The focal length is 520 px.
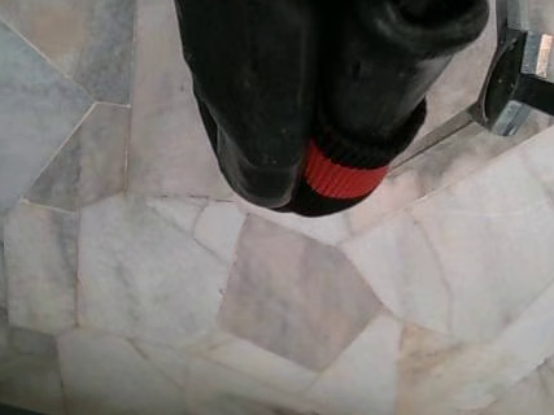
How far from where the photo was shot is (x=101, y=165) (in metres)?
0.793

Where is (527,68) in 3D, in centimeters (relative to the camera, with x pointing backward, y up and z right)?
(-35.7, 9.4, 16.9)

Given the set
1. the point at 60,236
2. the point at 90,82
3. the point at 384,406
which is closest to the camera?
the point at 90,82

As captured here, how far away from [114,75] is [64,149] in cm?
14.6

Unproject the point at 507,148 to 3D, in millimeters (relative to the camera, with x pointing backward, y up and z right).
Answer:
(-743, 83, 326)

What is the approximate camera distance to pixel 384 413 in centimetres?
99.6

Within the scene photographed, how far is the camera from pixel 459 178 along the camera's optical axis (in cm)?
76.8

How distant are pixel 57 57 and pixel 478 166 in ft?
2.004

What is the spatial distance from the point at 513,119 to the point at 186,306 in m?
0.663

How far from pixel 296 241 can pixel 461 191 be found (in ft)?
0.856

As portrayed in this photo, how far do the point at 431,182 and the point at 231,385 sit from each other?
21.16 inches

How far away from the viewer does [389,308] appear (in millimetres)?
881

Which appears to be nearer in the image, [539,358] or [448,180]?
[448,180]

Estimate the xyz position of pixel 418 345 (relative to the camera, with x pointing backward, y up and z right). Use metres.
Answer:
(-0.915, -0.245, 0.251)

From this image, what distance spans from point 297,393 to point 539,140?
2.001 ft

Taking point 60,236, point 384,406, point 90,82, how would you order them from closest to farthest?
point 90,82 < point 60,236 < point 384,406

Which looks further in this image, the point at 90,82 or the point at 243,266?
the point at 243,266

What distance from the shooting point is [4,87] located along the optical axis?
0.745 meters

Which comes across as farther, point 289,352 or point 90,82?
point 289,352

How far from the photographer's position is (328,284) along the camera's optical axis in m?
0.868

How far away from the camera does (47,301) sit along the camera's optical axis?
0.916 metres

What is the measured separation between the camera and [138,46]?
0.709 m

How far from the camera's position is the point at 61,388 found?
40.00 inches
